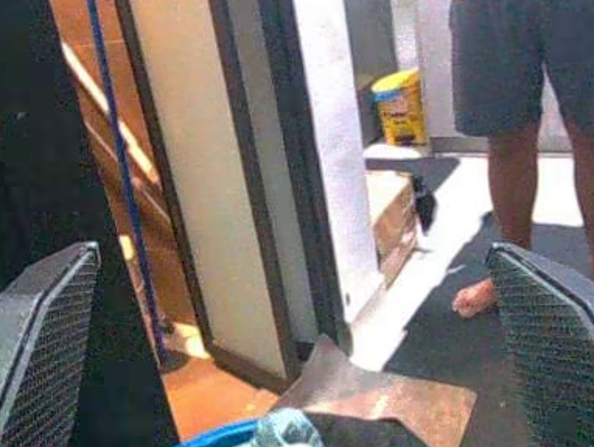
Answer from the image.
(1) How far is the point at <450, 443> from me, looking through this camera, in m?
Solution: 1.2 meters
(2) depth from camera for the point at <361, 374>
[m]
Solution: 1.4 meters
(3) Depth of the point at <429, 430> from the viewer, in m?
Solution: 1.2 meters
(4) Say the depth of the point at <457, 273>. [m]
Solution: 1.6 meters
